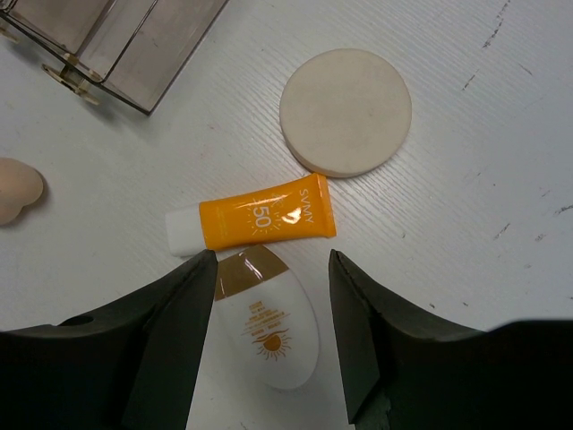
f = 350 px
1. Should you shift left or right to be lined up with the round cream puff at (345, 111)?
right
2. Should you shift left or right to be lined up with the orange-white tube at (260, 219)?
left
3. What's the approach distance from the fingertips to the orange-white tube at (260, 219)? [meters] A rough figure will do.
0.07
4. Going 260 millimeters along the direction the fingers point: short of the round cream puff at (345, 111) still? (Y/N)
N
